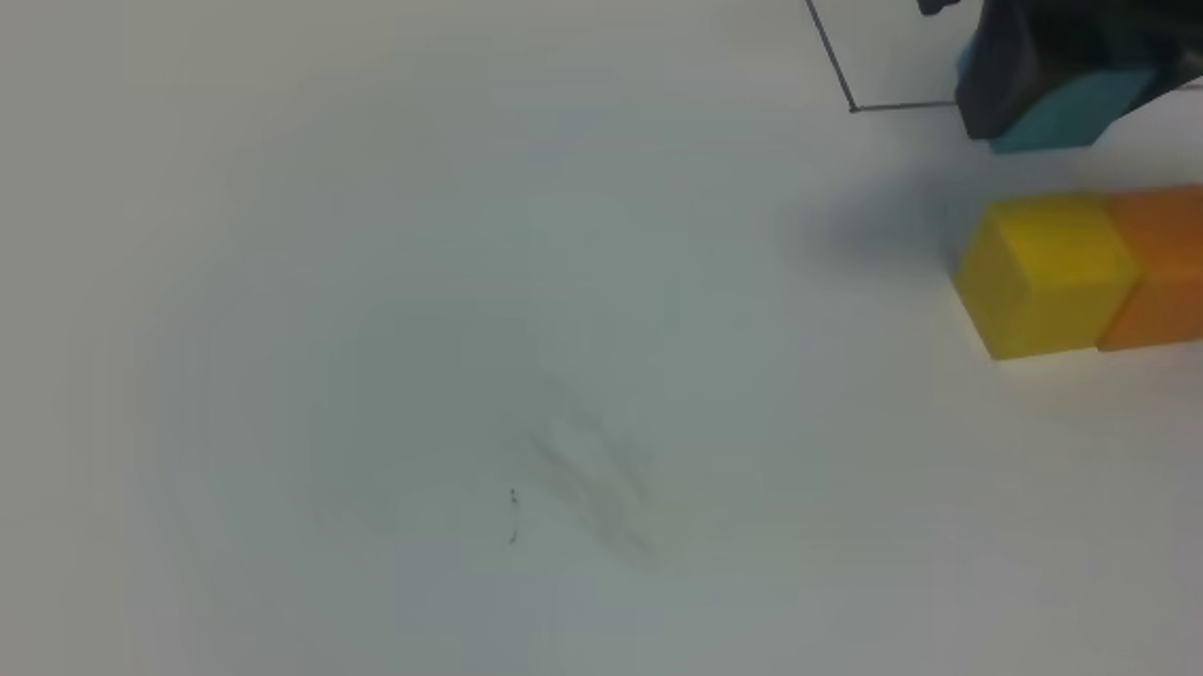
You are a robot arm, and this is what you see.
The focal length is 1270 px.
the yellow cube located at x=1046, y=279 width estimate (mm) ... 53
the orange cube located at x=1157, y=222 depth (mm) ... 392
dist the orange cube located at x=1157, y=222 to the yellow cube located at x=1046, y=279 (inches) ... 1.8
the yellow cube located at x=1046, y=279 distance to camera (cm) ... 37.7
